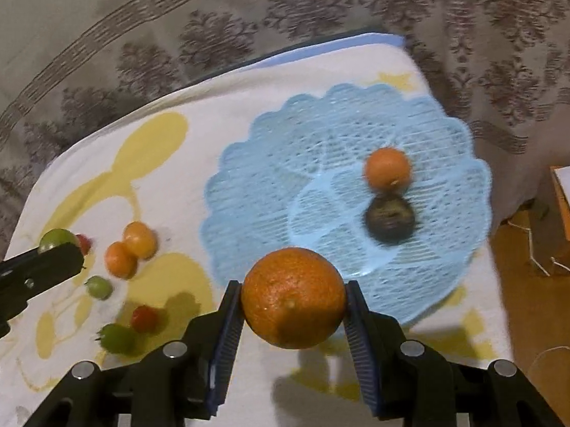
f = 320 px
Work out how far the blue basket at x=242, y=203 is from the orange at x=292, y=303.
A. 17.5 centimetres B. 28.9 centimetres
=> A
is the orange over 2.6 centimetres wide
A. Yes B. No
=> A
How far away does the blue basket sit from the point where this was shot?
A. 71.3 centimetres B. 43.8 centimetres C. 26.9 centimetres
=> C
